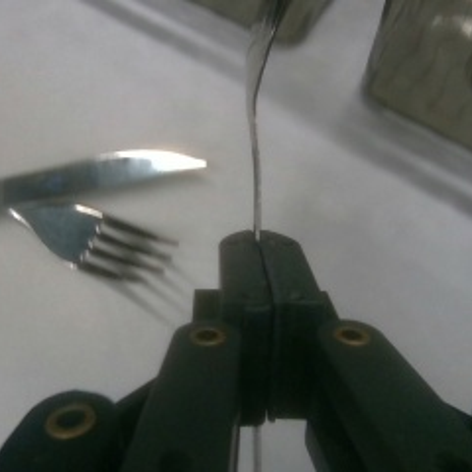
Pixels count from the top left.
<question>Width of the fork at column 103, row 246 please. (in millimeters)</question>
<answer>24 millimeters</answer>
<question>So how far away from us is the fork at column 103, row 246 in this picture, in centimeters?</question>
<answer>16.4 centimeters</answer>
